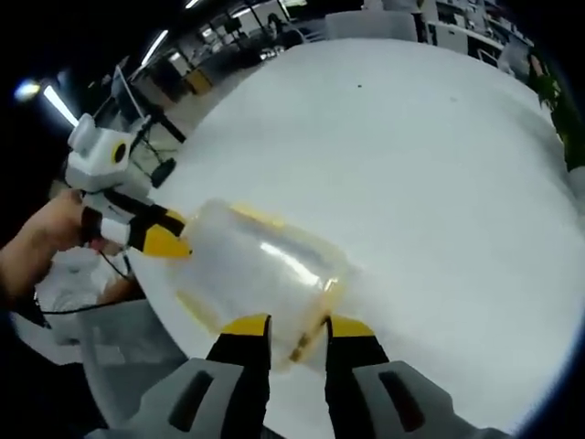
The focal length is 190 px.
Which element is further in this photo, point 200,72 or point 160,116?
point 200,72

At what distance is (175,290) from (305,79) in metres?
0.576

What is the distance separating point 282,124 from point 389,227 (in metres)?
0.277

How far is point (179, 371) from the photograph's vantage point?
0.044 meters

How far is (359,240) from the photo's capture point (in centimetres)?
20.2

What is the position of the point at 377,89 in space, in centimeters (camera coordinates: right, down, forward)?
(17.1, -28.6, 30.5)

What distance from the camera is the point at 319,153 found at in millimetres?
275

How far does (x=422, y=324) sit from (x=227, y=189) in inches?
13.24

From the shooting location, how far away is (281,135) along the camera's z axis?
1.069 ft

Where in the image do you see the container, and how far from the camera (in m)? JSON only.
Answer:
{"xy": [260, 270], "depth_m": 0.225}

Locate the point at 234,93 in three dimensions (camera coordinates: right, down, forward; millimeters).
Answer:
(-218, -473, 554)

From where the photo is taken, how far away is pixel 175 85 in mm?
3166

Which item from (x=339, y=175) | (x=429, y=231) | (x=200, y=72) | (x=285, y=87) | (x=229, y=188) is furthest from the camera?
(x=200, y=72)

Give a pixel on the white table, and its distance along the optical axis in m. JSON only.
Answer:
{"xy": [439, 165], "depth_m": 0.199}

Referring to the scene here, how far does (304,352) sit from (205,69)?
4.913m

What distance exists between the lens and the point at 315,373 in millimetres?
157

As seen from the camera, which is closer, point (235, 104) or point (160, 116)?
point (235, 104)

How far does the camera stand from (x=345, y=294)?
0.184m

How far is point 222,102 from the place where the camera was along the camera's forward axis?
55.2 cm

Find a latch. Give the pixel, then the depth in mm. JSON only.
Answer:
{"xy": [304, 344], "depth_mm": 174}
